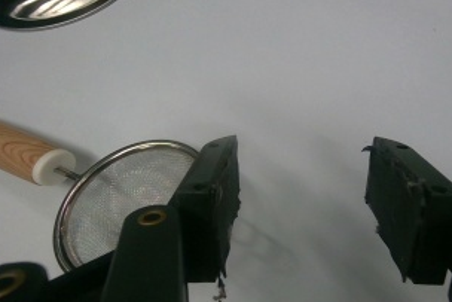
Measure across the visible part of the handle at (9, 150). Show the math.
Real size ≈ 2.0 cm
Opposite edges: (2, 168), (18, 131)
Size in the image = √((18 - 2)² + (168 - 131)²) = 40 px
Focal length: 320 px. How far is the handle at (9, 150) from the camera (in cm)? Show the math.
Distance = focal length · real size / size in the image = 320 · 2.0 / 40 = 16.0 cm
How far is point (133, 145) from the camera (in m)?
0.174
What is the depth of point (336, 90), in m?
0.190
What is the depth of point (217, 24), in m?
0.224
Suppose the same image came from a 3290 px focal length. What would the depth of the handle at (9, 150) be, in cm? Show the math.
Distance = focal length · real size / size in the image = 3290 · 2.0 / 40 = 164.5 cm
